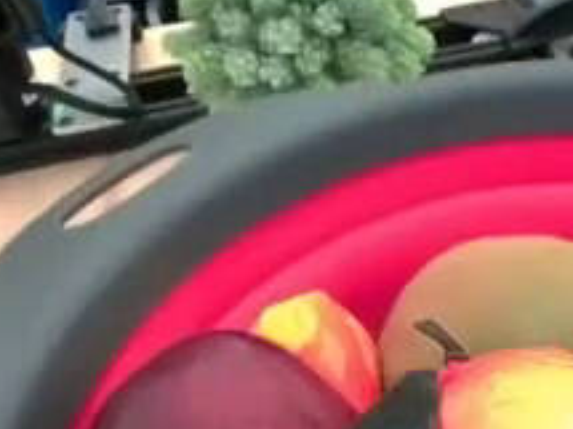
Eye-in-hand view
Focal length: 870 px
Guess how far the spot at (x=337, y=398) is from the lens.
approx. 13.9 cm
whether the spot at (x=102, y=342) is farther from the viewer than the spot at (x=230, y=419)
yes
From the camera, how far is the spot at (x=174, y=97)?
approx. 65.5 cm
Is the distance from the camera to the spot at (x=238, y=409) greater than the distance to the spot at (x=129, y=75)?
no
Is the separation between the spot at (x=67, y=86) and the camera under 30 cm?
no
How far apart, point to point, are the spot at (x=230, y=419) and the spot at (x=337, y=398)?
approx. 1.7 cm
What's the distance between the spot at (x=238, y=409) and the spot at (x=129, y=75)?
approx. 56.2 cm
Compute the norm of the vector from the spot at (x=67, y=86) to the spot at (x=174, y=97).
approx. 7.5 cm
